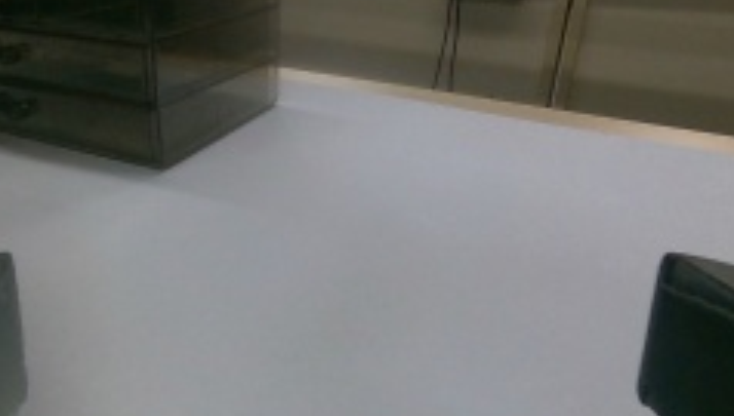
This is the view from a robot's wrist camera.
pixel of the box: (x=81, y=50)
